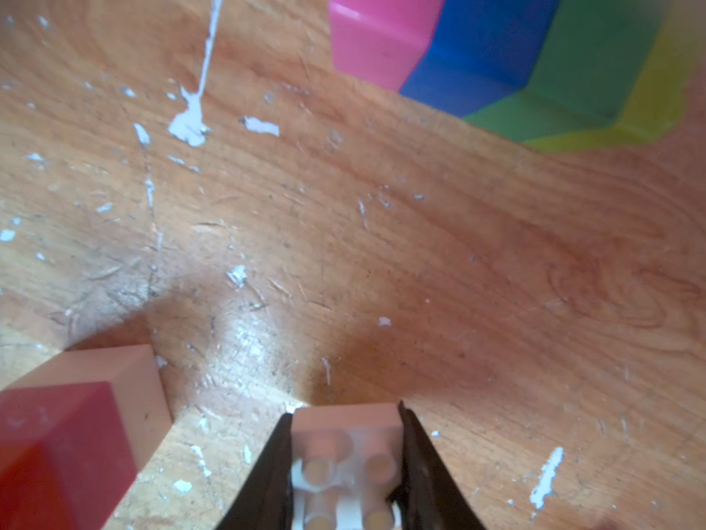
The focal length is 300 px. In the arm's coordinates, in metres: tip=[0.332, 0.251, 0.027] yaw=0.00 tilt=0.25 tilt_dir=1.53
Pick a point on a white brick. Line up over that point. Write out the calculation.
White brick: pixel (345, 463)
Going straight down, the gripper lands at: (349, 427)
Gap right in the picture ≈ -0.001 m
Gap up in the picture ≈ 0.001 m
Picture right, in the arm's axes = (cos(yaw), sin(yaw)) = (cos(0.00), sin(0.00)) = (1.000, 0.000)
Picture up, in the arm's axes = (-sin(yaw), cos(yaw)) = (0.000, 1.000)
Move = gap right × picture right + gap up × picture up = -0.001 × (1.000, 0.000) + 0.001 × (0.000, 1.000) = (-0.001, 0.001) m
Target = tip + move = (0.332, 0.251) + (-0.001, 0.001) = (0.331, 0.252) m
Length of the move = √((-0.001)² + 0.001²) = 0.001 m
Lined up to begin with (within 0.02 m)? 0.001 < 0.02, so yes
